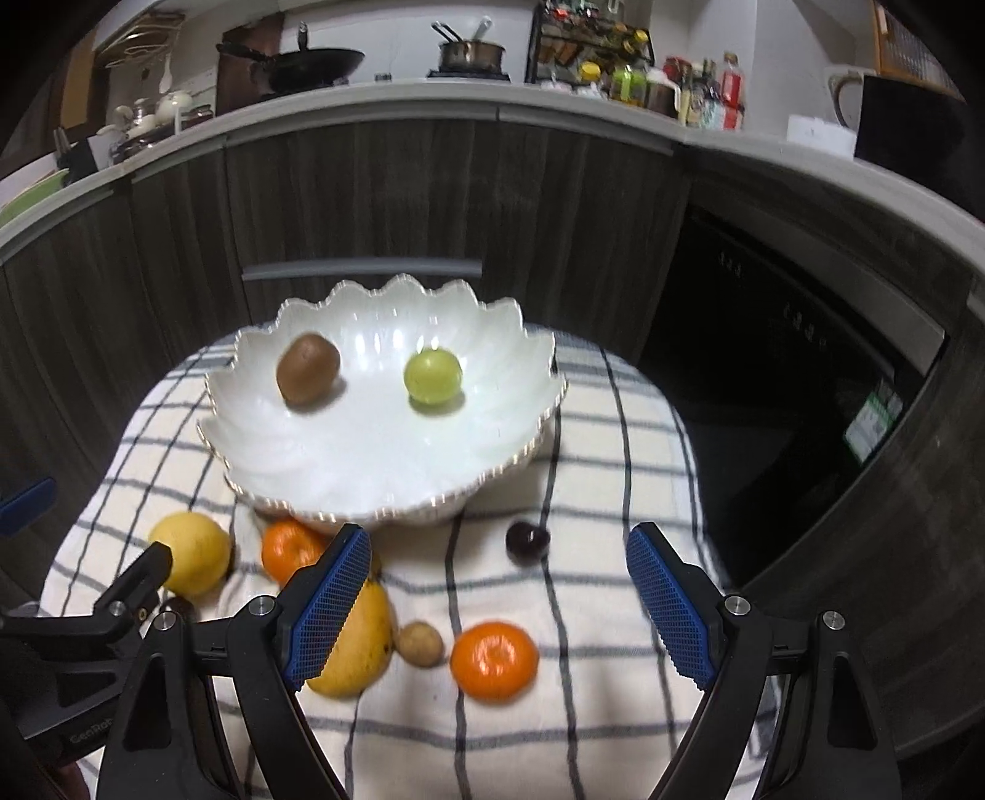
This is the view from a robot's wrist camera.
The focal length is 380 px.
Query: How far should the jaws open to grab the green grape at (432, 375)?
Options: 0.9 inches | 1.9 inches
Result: 1.9 inches
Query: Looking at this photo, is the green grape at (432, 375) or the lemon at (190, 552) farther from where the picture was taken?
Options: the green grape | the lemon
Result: the green grape
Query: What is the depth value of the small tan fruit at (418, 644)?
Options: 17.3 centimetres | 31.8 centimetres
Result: 17.3 centimetres
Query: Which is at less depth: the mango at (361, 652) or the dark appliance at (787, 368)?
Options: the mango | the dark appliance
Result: the mango
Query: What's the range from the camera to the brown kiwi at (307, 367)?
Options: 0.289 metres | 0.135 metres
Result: 0.289 metres
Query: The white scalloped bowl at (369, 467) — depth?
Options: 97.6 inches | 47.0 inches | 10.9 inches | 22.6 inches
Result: 10.9 inches
